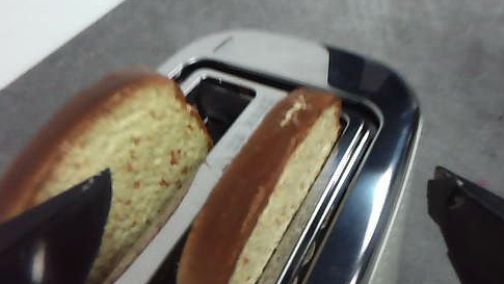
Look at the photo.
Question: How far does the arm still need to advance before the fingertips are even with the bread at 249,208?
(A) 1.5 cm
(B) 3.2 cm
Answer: A

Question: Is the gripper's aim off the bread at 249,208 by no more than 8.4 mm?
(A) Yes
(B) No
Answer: B

